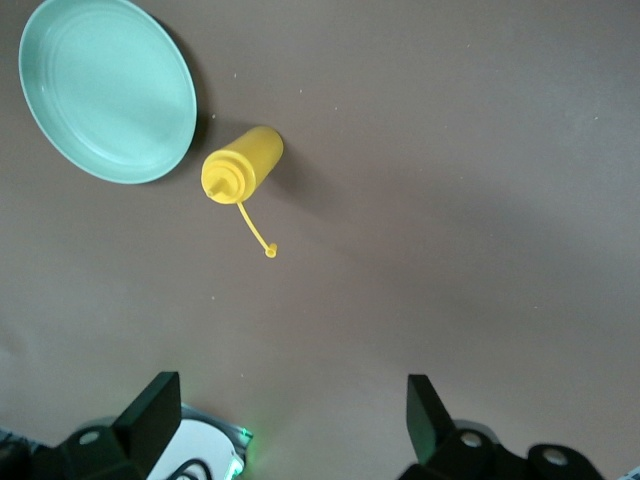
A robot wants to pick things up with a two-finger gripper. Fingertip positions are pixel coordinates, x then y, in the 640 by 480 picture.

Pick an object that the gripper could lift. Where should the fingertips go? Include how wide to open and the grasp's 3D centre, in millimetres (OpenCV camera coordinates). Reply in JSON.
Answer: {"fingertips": [[201, 145], [257, 205]], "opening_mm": 69, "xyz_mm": [-80, -57, 335]}

